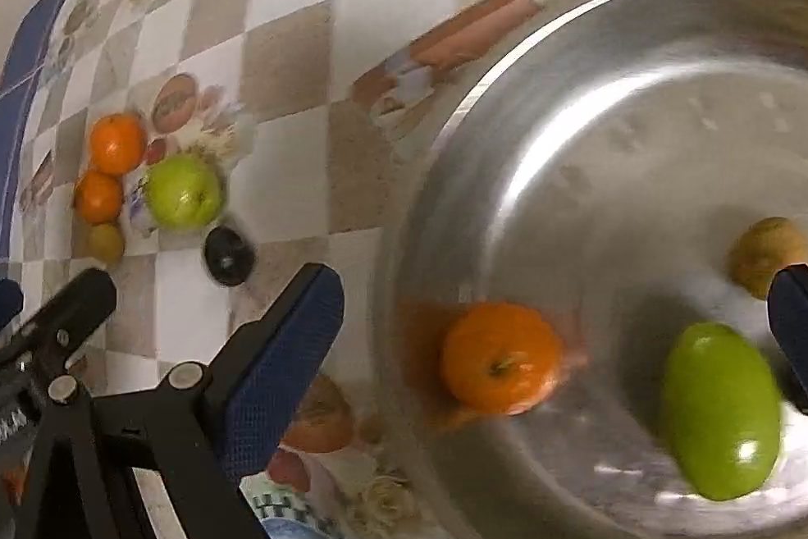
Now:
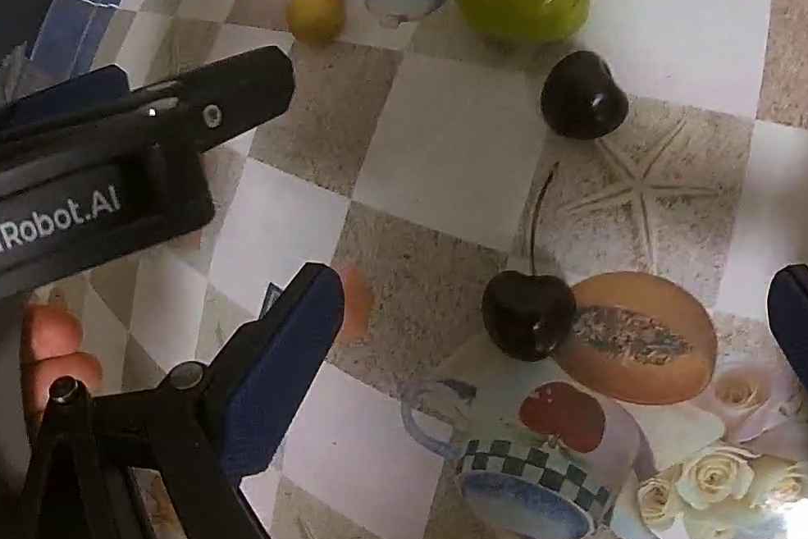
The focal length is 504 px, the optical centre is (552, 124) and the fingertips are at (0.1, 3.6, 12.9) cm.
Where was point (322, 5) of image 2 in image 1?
[107, 235]
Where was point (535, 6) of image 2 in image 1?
[175, 210]
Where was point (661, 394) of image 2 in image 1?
[330, 444]
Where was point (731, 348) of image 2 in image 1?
[356, 404]
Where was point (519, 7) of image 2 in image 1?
[167, 215]
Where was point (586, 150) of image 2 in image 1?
[246, 291]
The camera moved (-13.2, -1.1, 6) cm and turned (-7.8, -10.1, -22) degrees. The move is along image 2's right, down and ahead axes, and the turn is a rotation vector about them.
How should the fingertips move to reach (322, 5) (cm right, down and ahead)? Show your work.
In image 1: (107, 235)
Lens distortion: too large to triangulate
Depth by eye ≈ 19.3 cm
Right of the camera ≈ -9.7 cm
Down from the camera ≈ -5.0 cm
From the fingertips = (right, down, depth) - fingertips = (-9.7, -5.0, 19.3) - (0.1, 3.6, 12.9) = (-9.8, -8.6, 6.4) cm
Between the fingers? no
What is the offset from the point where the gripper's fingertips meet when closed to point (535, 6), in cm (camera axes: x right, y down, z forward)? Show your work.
In image 1: (175, 210)
Lens distortion: too large to triangulate
Depth by eye ≈ 15.4 cm
Right of the camera = (x - centre x) × depth / focal length = (535 - 552) × 15.4 / 504 = -0.5 cm
Down from the camera = (y - centre y) × depth / focal length = (6 - 124) × 15.4 / 504 = -3.6 cm
From the fingertips = (right, down, depth) - fingertips = (-0.5, -3.6, 15.4) - (0.1, 3.6, 12.9) = (-0.6, -7.2, 2.5) cm
Between the fingers? no
